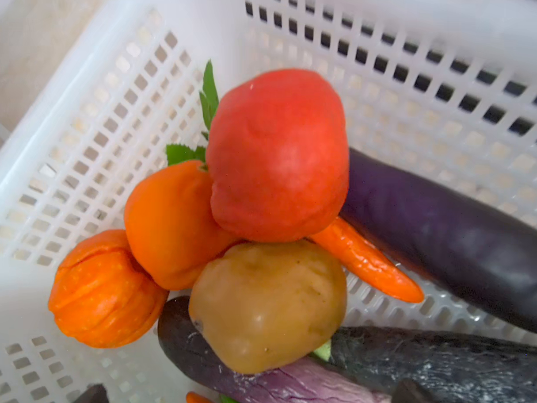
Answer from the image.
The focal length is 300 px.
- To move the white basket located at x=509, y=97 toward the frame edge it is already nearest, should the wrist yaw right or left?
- Left
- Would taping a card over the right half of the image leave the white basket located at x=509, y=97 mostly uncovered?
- No
